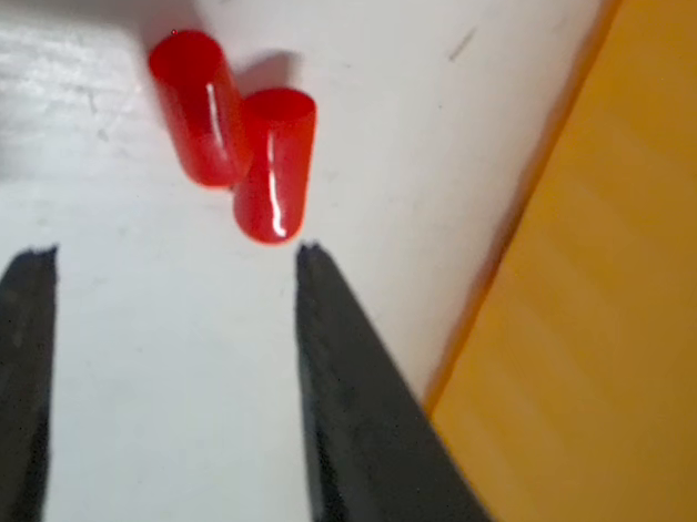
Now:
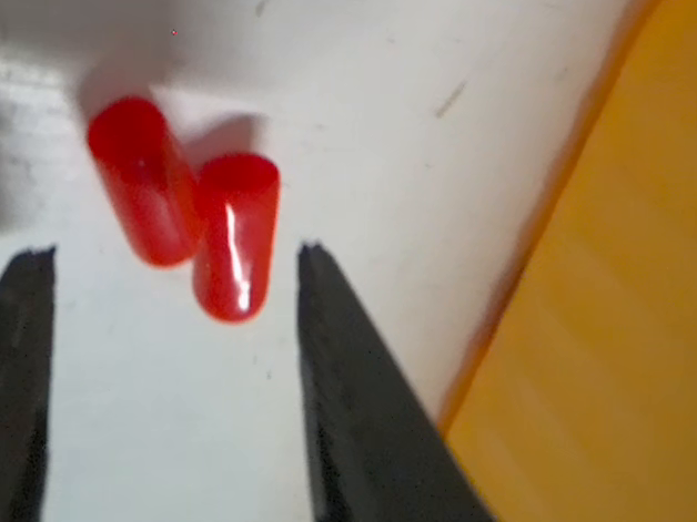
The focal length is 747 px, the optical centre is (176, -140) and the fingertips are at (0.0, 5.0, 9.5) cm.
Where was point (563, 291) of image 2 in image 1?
[564, 226]
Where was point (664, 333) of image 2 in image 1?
[658, 254]
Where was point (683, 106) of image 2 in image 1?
[670, 54]
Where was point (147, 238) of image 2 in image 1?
[200, 161]
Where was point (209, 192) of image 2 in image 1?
[253, 121]
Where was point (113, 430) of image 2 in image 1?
[157, 356]
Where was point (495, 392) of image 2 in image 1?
[499, 326]
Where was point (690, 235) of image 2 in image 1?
[681, 164]
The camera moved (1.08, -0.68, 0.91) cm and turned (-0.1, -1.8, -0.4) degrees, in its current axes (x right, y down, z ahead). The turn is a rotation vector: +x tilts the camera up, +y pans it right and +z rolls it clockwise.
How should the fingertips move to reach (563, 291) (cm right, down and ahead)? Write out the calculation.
In image 1: (564, 226)
Lens distortion: small
Without the rotation = (564, 226) rotated by (0.1, 1.8, 0.4) degrees = (591, 233)
Parallax in y = 233 - 291 = -58 px
Pixels from centre = 233 - (-140) = 373 px
Depth = (focal length · move down - pixels from centre · move ahead) / parallax = (747 · (-0.68) - 373 · 0.91) / (-58) = (-507.96 - 339.43) / (-58) = -847.39 / (-58) = 14.6 cm
Right of the camera ≈ 7.6 cm
Down from the camera ≈ 7.9 cm
From the fingertips = (right, down, depth) - fingertips = (7.6, 7.9, 14.6) - (0.0, 5.0, 9.5) = (7.6, 2.9, 5.1) cm
Between the fingers? no
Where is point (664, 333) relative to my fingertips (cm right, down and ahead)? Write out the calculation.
In image 1: (658, 254)
Lens distortion: small
Without the rotation = (658, 254) rotated by (0.1, 1.8, 0.4) degrees = (689, 264)
Parallax in y = 264 - 333 = -69 px
Pixels from centre = 264 - (-140) = 404 px
Depth = (focal length · move down - pixels from centre · move ahead) / parallax = (747 · (-0.68) - 404 · 0.91) / (-69) = (-507.96 - 367.64) / (-69) = -875.6 / (-69) = 12.7 cm
Right of the camera ≈ 8.3 cm
Down from the camera ≈ 7.6 cm
From the fingertips = (right, down, depth) - fingertips = (8.3, 7.6, 12.7) - (0.0, 5.0, 9.5) = (8.3, 2.6, 3.2) cm
Between the fingers? no
